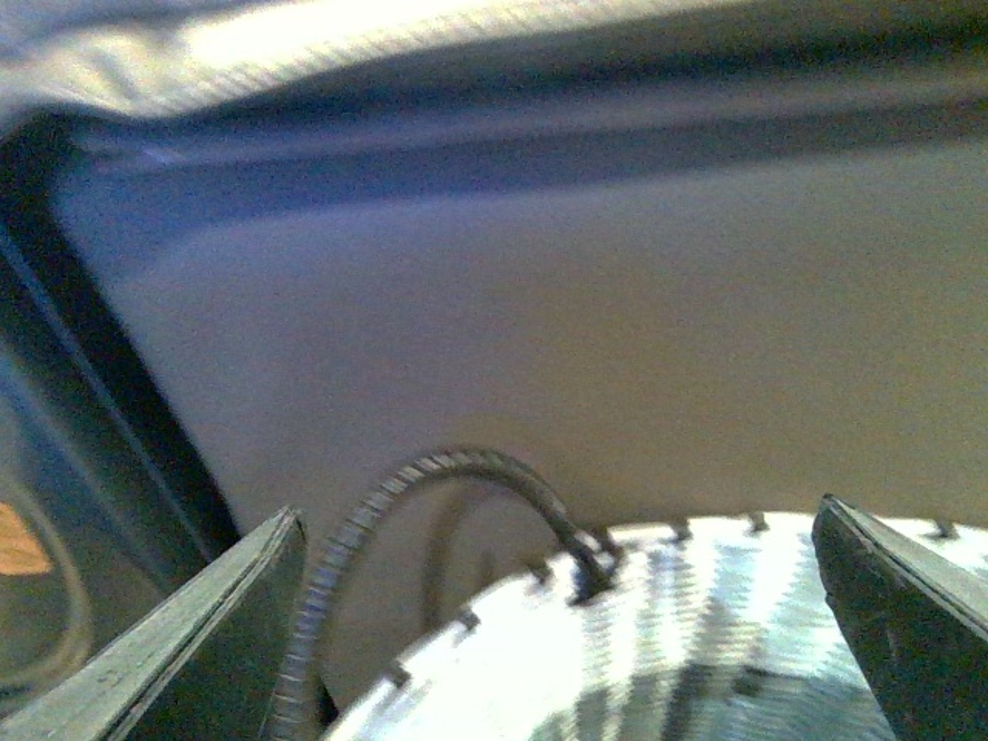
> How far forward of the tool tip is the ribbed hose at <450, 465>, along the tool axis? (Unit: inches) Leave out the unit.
4.2
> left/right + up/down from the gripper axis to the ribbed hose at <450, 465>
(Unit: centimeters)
left: 2.5, down: 7.4
